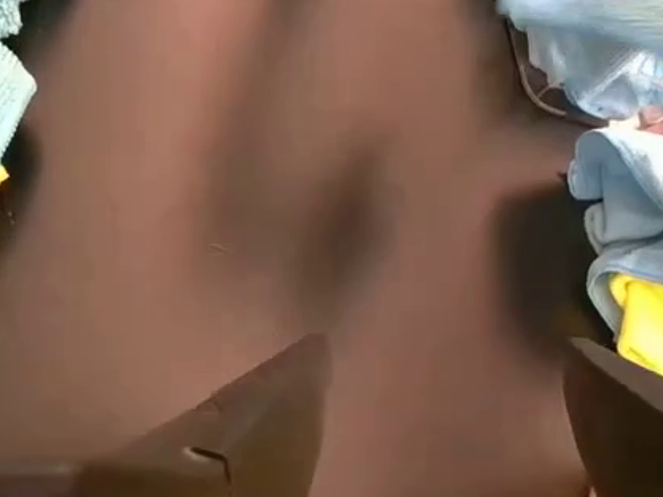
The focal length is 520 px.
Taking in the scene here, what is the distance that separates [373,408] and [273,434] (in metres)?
0.201

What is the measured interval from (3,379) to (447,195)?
0.251 metres

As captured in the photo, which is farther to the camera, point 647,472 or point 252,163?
point 252,163

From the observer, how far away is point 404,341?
284 millimetres

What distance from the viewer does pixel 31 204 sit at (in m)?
0.244

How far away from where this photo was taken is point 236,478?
0.198ft

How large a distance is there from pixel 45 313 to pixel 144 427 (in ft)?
0.204

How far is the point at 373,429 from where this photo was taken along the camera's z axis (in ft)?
0.845

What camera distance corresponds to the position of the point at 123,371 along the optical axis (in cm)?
23.0

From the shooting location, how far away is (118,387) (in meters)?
0.227

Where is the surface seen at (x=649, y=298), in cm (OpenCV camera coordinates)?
(21.5, 3.4, 32.2)

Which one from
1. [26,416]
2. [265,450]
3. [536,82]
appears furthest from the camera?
[536,82]

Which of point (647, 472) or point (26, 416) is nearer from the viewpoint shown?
point (647, 472)

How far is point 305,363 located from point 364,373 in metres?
0.187

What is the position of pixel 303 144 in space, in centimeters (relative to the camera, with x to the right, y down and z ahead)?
(-1.5, -6.1, 31.1)

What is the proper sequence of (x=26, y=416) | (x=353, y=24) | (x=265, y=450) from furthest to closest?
(x=353, y=24), (x=26, y=416), (x=265, y=450)

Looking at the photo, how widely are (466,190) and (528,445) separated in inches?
6.62

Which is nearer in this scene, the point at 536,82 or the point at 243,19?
the point at 243,19

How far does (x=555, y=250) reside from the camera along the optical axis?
35.7cm

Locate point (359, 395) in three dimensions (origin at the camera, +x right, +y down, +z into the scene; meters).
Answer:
(0.015, 0.075, 0.262)

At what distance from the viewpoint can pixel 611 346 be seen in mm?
343

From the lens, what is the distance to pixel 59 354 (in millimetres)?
225

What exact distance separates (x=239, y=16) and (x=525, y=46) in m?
0.243
